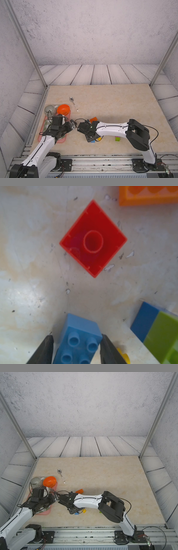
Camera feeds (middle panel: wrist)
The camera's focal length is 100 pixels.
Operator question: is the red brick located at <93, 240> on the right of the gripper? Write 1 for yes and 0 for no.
1

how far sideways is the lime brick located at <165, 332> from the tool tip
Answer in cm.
right 6.9 cm

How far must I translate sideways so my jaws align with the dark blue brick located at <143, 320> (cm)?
right 6.3 cm

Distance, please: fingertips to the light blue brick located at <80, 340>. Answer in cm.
1.6 cm

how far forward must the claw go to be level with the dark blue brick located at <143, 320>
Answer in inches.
0.3 in

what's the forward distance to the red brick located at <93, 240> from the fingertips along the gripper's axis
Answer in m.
0.016 m

